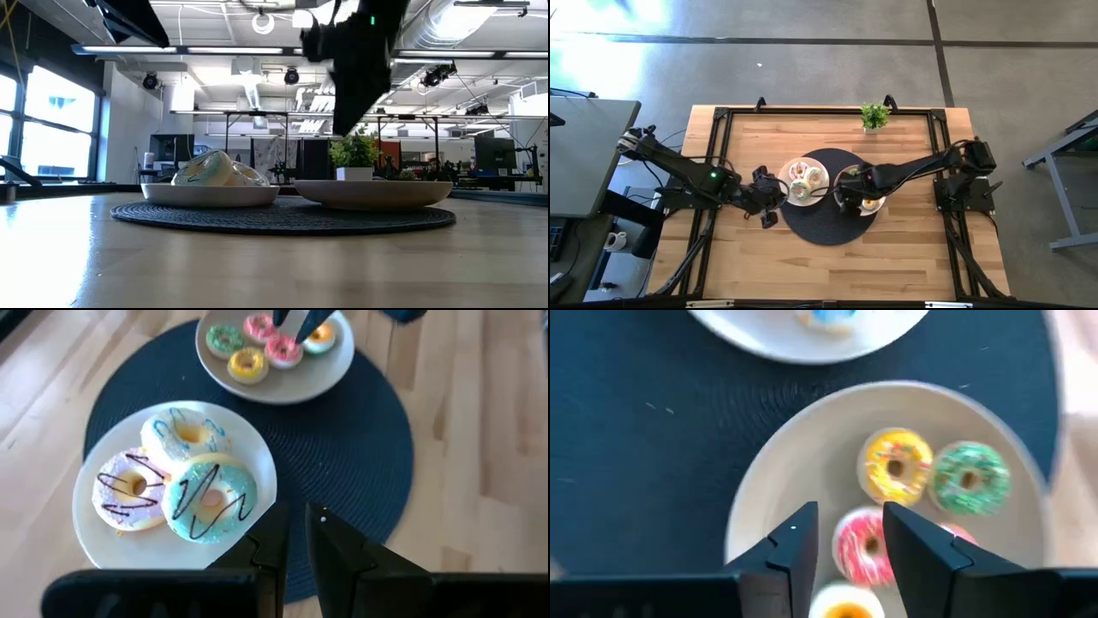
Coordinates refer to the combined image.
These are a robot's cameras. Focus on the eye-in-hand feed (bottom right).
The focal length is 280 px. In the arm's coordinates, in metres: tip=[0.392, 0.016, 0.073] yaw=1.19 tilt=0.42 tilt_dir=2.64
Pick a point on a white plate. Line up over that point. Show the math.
White plate: at (763, 472)
Where the gripper would land: (838, 498)
Offset right in the image ≈ -0.049 m
Offset up in the image ≈ 0.017 m
Image right, in the arm's axes = (cos(yaw), sin(yaw)) = (cos(1.19), sin(1.19)) = (0.372, 0.928)
Image up, in the arm's axes = (-sin(yaw), cos(yaw)) = (-0.928, 0.372)
Move = offset right × image right + offset up × image up = -0.049 × (0.372, 0.928) + 0.017 × (-0.928, 0.372) = (-0.034, -0.039) m
Goal = tip + move = (0.392, 0.016) + (-0.034, -0.039) = (0.358, -0.023) m
Length of the move = √((-0.034)² + (-0.039)²) = 0.052 m
Already lined up (within 0.02 m)? 0.052 ≥ 0.02, so no
